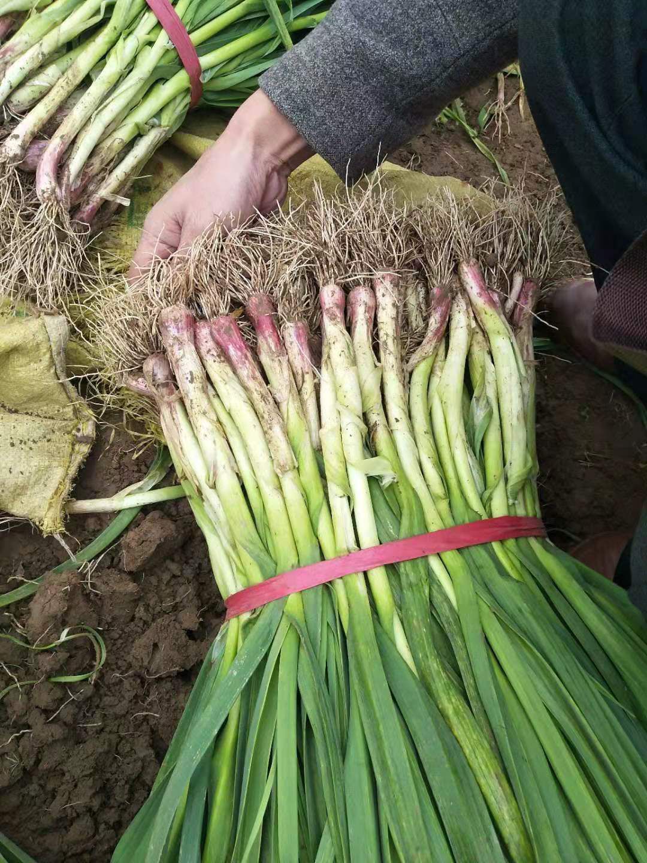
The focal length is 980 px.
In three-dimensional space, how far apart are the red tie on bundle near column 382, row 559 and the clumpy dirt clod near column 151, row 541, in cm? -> 24.5
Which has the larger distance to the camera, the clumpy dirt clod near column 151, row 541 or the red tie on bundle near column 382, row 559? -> clumpy dirt clod
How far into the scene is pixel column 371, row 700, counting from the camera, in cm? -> 72.1
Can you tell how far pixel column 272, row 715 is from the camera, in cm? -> 74.2
